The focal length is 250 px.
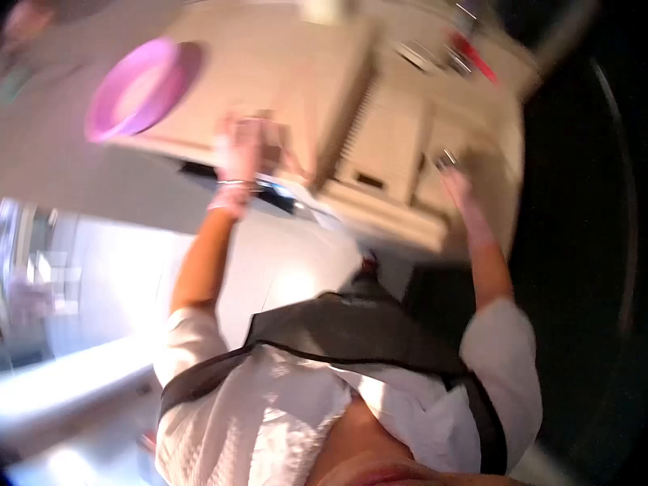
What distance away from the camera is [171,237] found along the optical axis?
105.7cm

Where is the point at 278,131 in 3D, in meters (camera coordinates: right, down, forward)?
(-0.089, -0.224, 0.458)

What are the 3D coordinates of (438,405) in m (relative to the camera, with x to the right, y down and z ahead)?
(0.099, 0.136, 0.160)

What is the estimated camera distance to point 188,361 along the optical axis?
0.211m

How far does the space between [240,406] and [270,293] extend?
4.149 feet

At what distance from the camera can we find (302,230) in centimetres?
141.8

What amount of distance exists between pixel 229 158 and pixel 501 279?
512 millimetres

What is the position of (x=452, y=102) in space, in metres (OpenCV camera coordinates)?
(0.496, -0.531, 0.742)

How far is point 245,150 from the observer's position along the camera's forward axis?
0.373 metres

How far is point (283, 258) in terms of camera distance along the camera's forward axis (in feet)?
4.617

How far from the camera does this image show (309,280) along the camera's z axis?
1.413 m

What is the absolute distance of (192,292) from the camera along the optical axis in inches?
11.67

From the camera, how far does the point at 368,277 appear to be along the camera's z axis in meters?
1.334

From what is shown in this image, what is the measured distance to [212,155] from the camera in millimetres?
395
